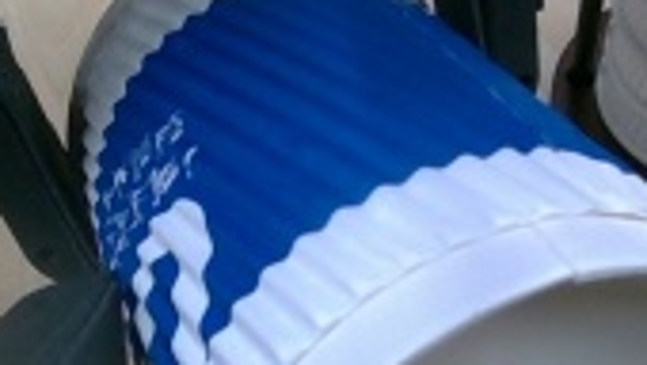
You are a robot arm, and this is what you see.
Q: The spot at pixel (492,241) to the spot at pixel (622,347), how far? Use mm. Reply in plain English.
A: Looks like 17 mm.
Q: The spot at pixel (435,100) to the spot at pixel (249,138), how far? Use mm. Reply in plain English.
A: Looks like 18 mm.
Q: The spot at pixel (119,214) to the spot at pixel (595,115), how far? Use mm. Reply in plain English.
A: Looks like 187 mm.
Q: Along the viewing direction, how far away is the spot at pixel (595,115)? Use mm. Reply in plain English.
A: It's roughly 245 mm from the lens.
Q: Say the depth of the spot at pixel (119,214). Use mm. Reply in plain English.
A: It's 90 mm away.
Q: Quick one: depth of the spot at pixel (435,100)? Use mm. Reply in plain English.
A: It's roughly 76 mm from the lens.
